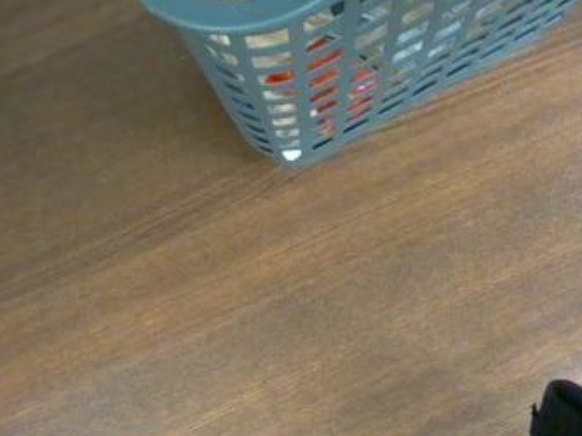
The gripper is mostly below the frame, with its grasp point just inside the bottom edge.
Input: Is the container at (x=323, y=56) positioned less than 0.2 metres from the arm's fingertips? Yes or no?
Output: no
